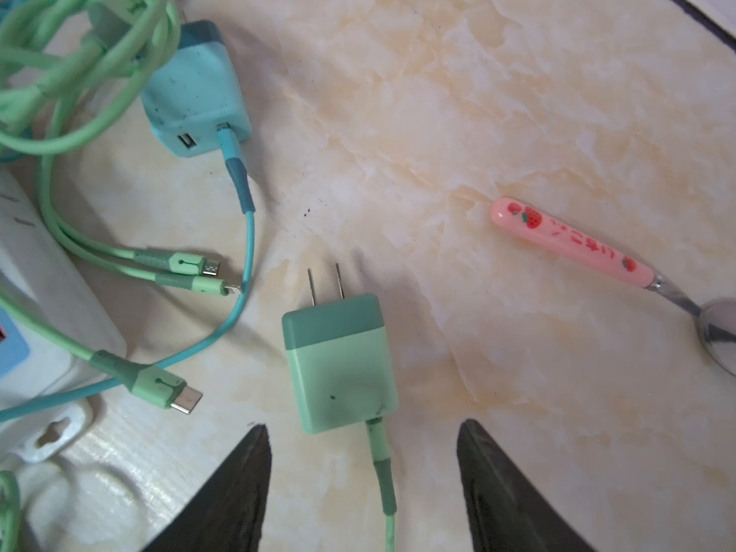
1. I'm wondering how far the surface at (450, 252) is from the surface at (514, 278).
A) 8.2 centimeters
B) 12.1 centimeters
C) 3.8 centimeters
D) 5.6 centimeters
C
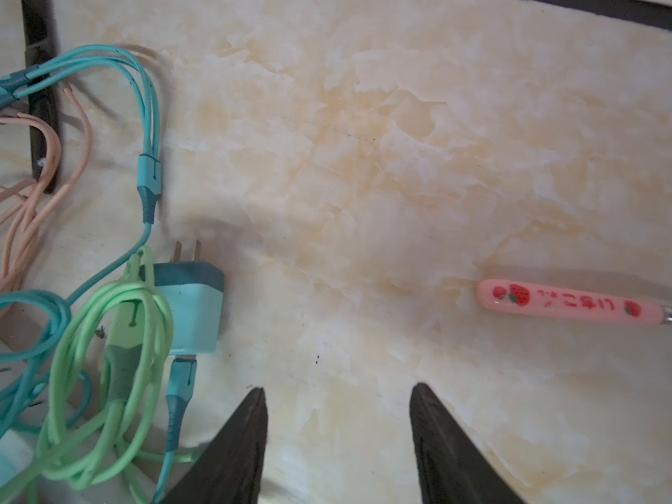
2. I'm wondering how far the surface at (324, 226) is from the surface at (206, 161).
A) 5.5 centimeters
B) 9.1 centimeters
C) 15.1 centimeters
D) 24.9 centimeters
B
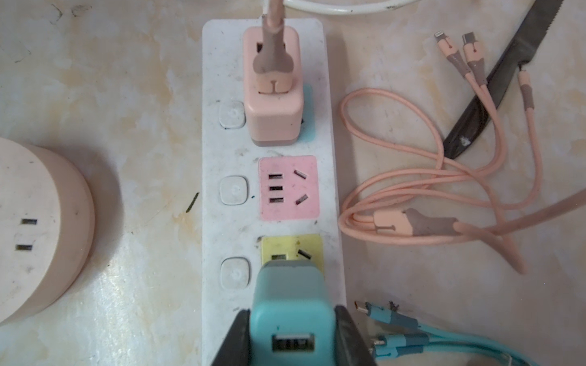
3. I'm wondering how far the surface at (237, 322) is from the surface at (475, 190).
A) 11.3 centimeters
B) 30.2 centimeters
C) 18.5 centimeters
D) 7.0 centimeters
C
